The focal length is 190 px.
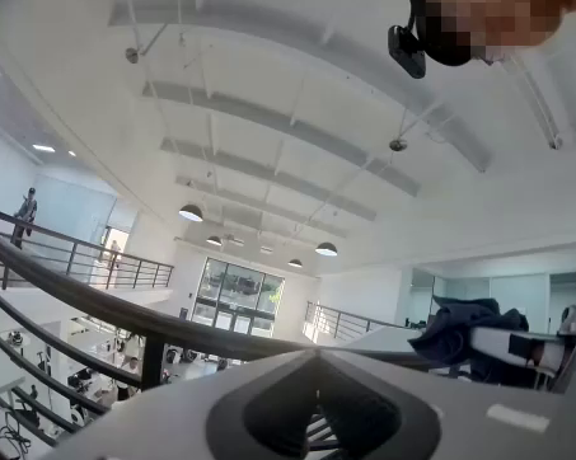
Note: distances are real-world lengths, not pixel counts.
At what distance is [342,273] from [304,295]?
89.66 inches

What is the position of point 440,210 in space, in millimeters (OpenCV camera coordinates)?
(2506, -412, 2637)

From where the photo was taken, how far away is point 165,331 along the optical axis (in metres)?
0.429

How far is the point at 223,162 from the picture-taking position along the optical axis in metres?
4.110

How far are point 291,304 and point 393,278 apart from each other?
4379mm

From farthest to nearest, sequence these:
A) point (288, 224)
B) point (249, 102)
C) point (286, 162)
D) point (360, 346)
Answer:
point (288, 224) > point (286, 162) > point (249, 102) > point (360, 346)

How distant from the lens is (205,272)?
706.8 cm

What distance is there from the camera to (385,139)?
8.575 ft

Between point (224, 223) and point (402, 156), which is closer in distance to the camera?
point (402, 156)

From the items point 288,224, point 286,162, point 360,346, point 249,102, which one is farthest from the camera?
point 288,224

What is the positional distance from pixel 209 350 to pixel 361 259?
458.1 centimetres

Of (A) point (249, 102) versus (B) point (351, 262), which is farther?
(B) point (351, 262)

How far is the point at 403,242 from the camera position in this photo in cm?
331.7

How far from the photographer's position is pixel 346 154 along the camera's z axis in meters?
3.058

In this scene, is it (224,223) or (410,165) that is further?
(224,223)

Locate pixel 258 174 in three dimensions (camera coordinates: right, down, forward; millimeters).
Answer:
(-637, -1196, 4190)

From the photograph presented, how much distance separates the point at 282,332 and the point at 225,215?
15.360 feet

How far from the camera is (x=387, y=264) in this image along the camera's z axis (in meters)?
3.529

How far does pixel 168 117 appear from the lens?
330.0cm

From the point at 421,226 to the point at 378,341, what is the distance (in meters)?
2.191

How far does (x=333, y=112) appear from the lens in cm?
253.8

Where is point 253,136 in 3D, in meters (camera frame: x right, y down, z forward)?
(-0.646, -1.709, 3.453)

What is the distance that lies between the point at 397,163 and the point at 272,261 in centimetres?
539.9
